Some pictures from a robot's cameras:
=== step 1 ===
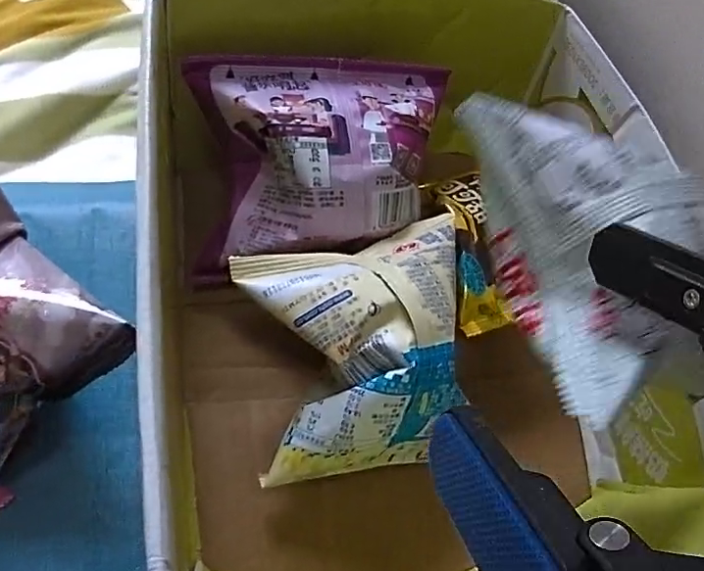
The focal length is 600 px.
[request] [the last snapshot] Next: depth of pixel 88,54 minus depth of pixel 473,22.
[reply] 0.251 m.
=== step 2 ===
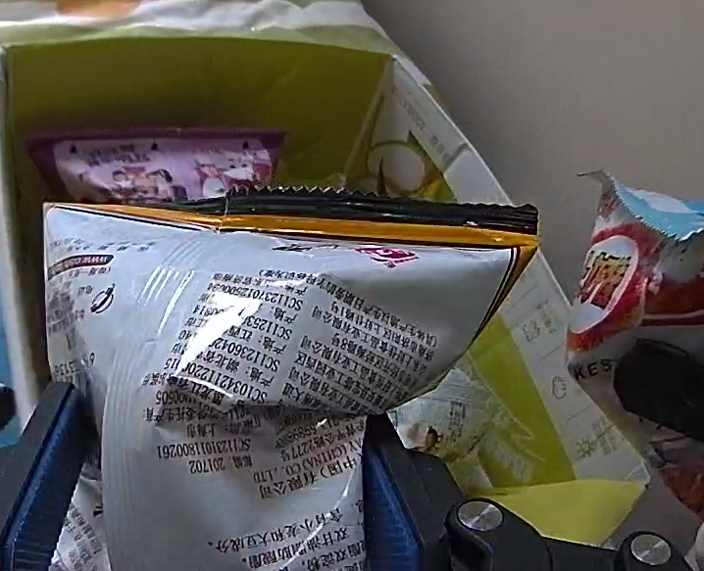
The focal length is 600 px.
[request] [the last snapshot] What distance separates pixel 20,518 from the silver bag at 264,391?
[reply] Approximately 0.043 m.
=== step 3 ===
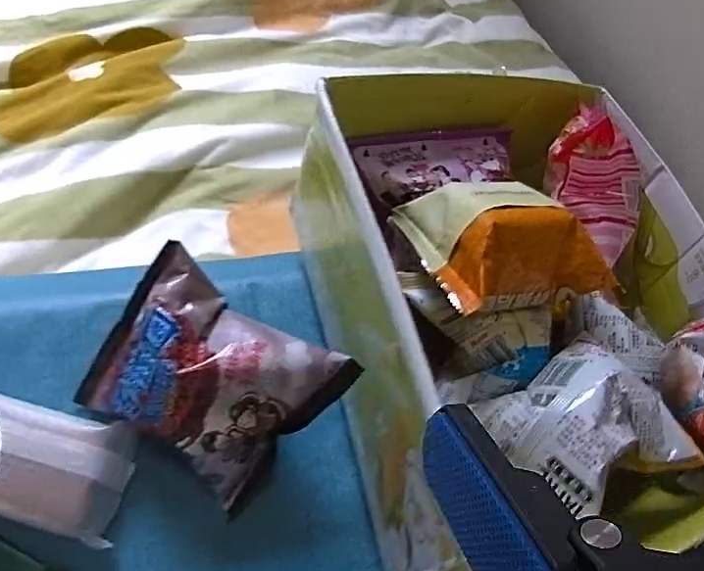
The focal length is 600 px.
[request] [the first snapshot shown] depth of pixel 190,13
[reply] Around 0.253 m.
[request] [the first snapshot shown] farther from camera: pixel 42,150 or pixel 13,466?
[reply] It's pixel 42,150.
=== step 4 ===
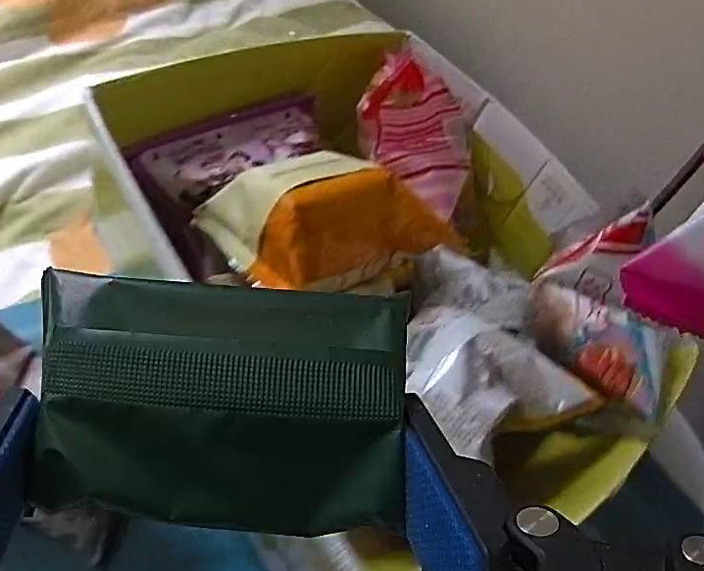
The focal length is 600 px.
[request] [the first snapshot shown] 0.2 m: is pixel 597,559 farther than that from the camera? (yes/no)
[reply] no
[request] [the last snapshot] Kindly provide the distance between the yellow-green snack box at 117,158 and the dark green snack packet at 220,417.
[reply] ~0.183 m
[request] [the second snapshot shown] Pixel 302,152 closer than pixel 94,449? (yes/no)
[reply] no
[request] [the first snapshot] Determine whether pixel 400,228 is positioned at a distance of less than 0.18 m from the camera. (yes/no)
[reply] no
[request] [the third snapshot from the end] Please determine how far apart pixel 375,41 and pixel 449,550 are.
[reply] Somewhere around 0.927 m.
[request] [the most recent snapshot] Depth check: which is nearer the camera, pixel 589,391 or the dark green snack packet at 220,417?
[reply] The dark green snack packet at 220,417 is in front.
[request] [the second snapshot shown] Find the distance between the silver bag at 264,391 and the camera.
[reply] Estimated at 0.094 m.
